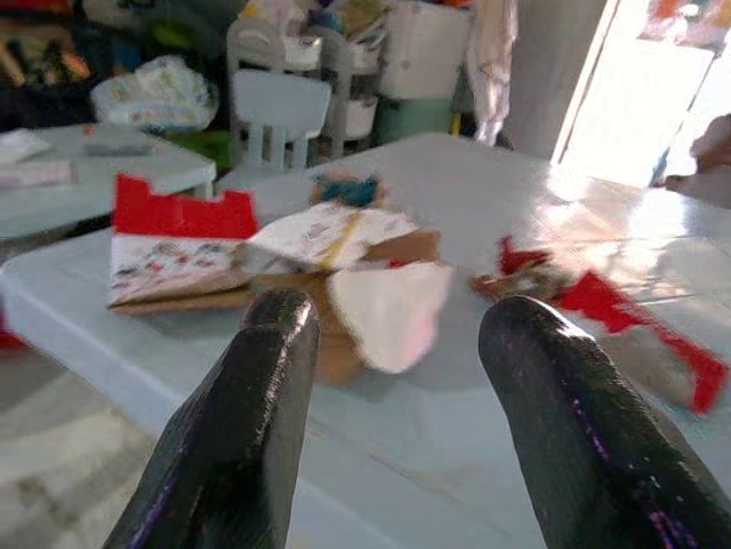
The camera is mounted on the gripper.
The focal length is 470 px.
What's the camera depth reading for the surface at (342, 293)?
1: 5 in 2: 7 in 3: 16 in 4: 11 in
4: 11 in
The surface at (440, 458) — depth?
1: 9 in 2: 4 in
1: 9 in
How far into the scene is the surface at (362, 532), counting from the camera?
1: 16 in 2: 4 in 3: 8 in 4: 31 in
3: 8 in
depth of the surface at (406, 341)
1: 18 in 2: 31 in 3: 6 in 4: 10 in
4: 10 in
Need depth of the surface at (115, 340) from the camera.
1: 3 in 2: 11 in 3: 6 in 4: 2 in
2: 11 in
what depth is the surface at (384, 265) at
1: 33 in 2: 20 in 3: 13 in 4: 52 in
3: 13 in
